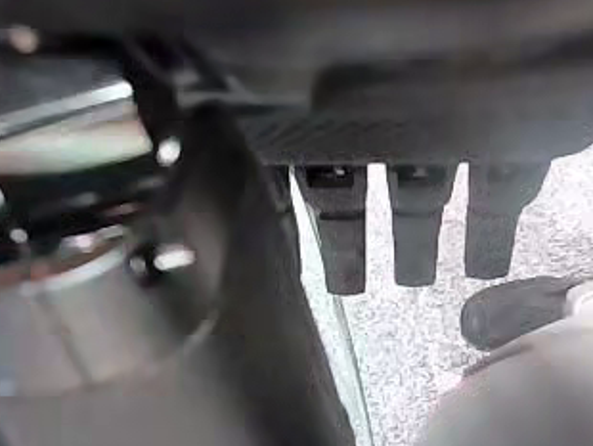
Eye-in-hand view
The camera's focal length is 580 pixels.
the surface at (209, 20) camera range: 61 mm
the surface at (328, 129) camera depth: 73 mm
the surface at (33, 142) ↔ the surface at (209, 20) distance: 22 mm
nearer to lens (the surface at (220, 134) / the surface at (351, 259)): the surface at (220, 134)
